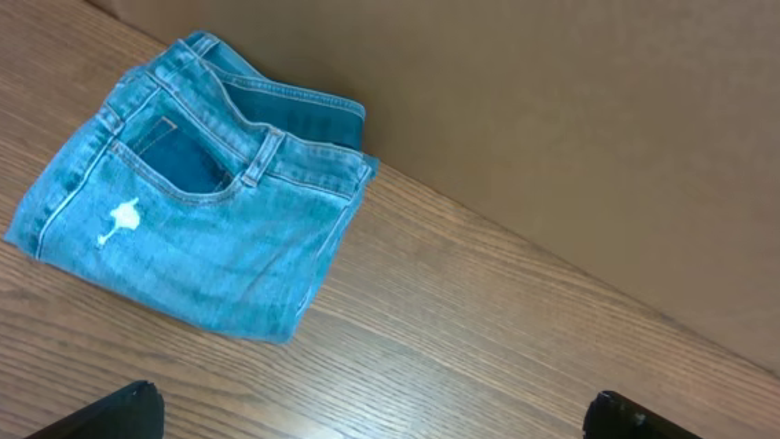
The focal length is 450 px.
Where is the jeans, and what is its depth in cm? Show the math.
Position in the image: (190, 204)
Endpoints: (143, 303), (253, 69)
Size in the image = sqrt((253 - 143)^2 + (303 - 69)^2) = 259 px
Physical size ≈ 20.5 cm
Distance = focal length * physical size / size in the image = 450 * 20.5 / 259 = 35.6 cm
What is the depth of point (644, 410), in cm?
8.0
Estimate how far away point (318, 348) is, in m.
0.381
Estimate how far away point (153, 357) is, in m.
0.340
